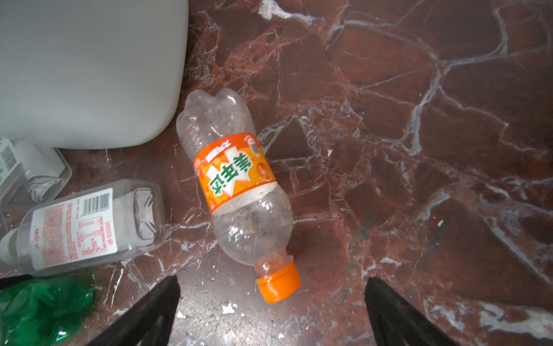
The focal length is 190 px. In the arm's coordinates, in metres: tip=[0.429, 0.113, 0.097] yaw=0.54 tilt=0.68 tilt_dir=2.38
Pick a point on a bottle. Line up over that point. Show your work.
Bottle: at (248, 203)
Going straight down, the gripper lands at: (280, 263)
Gap right in the image ≈ -0.020 m
Gap up in the image ≈ 0.039 m
Image right, in the arm's axes = (cos(yaw), sin(yaw)) = (cos(0.54), sin(0.54)) = (0.858, 0.514)
Image up, in the arm's axes = (-sin(yaw), cos(yaw)) = (-0.514, 0.858)
Move = gap right × image right + gap up × image up = -0.020 × (0.858, 0.514) + 0.039 × (-0.514, 0.858) = (-0.037, 0.023) m
New position = tip + move = (0.429, 0.113) + (-0.037, 0.023) = (0.392, 0.136) m
Length of the move = √((-0.037)² + 0.023²) = 0.044 m
Lined up already (within 0.02 m)? 0.044 ≥ 0.02, so no
